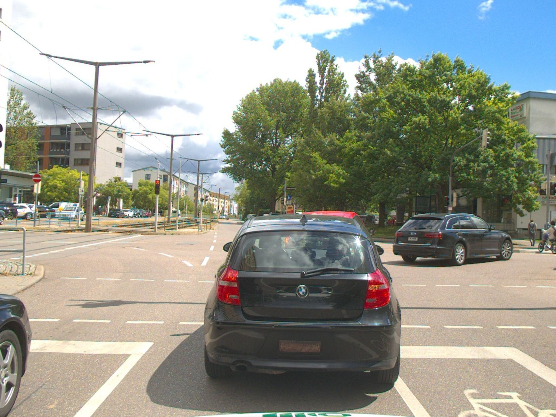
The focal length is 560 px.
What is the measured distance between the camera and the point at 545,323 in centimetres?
766

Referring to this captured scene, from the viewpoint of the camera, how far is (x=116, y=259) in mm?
15973

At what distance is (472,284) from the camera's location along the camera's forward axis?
11.6 meters

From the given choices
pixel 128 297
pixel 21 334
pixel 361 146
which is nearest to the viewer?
pixel 21 334

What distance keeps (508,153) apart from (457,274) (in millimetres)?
24834

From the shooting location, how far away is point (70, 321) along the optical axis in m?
7.29

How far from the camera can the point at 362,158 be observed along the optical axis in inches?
1737

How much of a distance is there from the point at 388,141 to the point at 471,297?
35.7 m

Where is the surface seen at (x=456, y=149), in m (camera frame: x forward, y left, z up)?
(36.13, -11.51, 3.65)

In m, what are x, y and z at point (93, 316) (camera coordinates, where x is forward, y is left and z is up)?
(7.60, 2.50, -1.39)

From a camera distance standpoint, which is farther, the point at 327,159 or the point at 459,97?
the point at 327,159

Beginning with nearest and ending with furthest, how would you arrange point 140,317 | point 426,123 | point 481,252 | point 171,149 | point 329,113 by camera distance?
point 140,317
point 481,252
point 426,123
point 329,113
point 171,149

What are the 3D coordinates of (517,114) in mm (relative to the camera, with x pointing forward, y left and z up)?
(43720, -18707, 6972)

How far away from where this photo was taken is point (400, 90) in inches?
1482

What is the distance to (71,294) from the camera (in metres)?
9.58

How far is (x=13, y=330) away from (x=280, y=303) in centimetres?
199

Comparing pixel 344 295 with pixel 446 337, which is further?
pixel 446 337

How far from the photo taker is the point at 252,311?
4.40 metres

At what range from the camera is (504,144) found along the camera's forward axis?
121ft

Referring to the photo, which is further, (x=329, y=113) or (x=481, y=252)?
(x=329, y=113)

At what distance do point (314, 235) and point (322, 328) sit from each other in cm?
75

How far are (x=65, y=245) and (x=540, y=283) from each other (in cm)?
1673

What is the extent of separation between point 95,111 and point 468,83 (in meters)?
23.7
